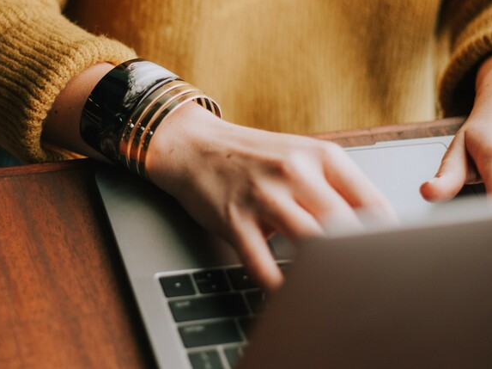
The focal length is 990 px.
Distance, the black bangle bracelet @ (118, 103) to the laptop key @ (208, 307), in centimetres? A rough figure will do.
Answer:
13 centimetres
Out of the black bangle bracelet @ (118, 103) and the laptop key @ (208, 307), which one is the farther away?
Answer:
The black bangle bracelet
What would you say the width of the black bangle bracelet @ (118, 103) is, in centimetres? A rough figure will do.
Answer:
3 centimetres
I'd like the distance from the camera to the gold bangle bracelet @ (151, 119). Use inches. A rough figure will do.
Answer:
21 inches
